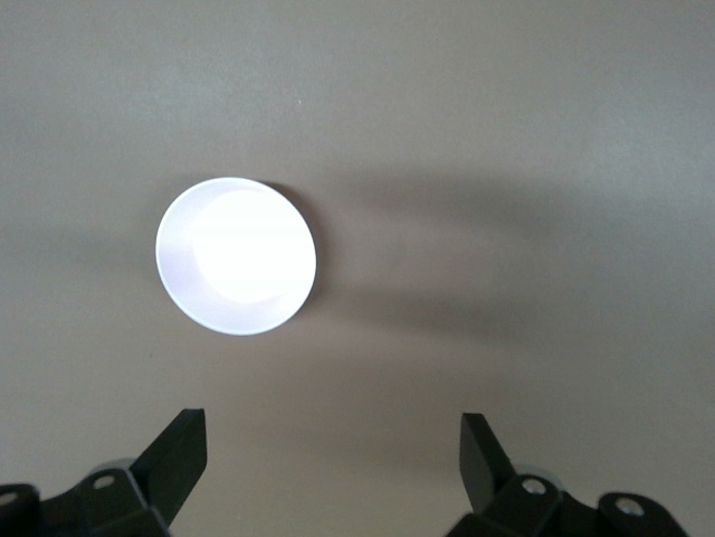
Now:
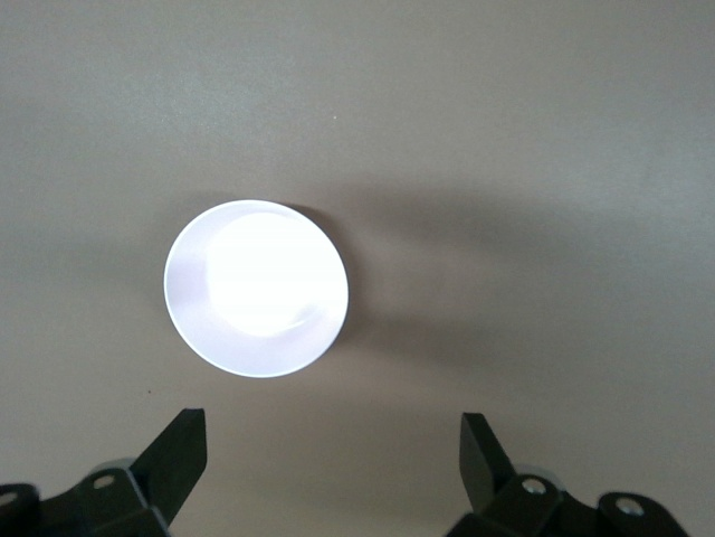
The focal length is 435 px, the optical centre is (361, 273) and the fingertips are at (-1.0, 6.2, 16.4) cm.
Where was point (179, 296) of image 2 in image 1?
[170, 265]
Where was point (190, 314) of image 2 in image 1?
[182, 282]
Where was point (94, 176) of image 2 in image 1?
[90, 164]
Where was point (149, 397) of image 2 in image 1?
[150, 361]
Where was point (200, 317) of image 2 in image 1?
[191, 285]
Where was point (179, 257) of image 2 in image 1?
[168, 232]
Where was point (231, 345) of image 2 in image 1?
[221, 307]
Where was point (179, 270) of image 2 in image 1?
[168, 243]
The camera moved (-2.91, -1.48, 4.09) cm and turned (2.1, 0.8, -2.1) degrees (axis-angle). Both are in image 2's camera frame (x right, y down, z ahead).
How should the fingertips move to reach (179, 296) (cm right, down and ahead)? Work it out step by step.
Match in image 1: (170, 265)
Lens distortion: small
Without the rotation = (170, 265) rotated by (-2.1, -0.8, 2.1) degrees = (163, 274)
Parallax in y = 274 − 296 = -22 px
Pixels from centre = 274 − 273 = 1 px
Depth = (focal length × move down − pixels from centre × move ahead) / parallax = (435 × (-1.48) − 1 × 4.09) / (-22) = (-643.8 − 4.09) / (-22) = -647.89 / (-22) = 29.4 cm
Right of the camera = (x − centre x) × depth / focal length = (179 − 361) × 29.4 / 435 = -12.3 cm
Down from the camera = (y − centre y) × depth / focal length = (296 − 273) × 29.4 / 435 = 1.6 cm
From the fingertips = (right, down, depth) − fingertips = (-12.3, 1.6, 29.4) − (-1.0, 6.2, 16.4) = (-11.3, -4.6, 13.0) cm
Would the fingertips close on that exact spot? no
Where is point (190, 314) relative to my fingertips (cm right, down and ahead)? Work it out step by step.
Match in image 1: (182, 282)
Lens distortion: small
Without the rotation = (182, 282) rotated by (-2.1, -0.8, 2.1) degrees = (174, 291)
Parallax in y = 291 − 314 = -23 px
Pixels from centre = 291 − 273 = 18 px
Depth = (focal length × move down − pixels from centre × move ahead) / parallax = (435 × (-1.48) − 18 × 4.09) / (-23) = (-643.8 − 73.62) / (-23) = -717.42 / (-23) = 31.2 cm
Right of the camera = (x − centre x) × depth / focal length = (190 − 361) × 31.2 / 435 = -12.3 cm
Down from the camera = (y − centre y) × depth / focal length = (314 − 273) × 31.2 / 435 = 2.9 cm
From the fingertips = (right, down, depth) − fingertips = (-12.3, 2.9, 31.2) − (-1.0, 6.2, 16.4) = (-11.3, -3.3, 14.8) cm
Would the fingertips close on that exact spot? no
